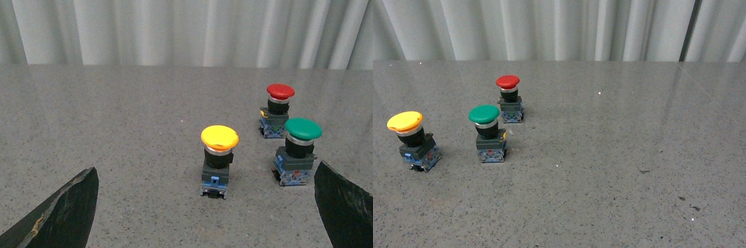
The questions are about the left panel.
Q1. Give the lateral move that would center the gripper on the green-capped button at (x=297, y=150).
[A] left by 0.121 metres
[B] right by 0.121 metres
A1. B

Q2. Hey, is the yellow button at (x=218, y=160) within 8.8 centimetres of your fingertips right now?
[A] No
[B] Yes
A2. A

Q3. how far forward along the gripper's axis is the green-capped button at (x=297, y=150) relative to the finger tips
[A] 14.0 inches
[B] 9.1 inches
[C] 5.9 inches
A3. C

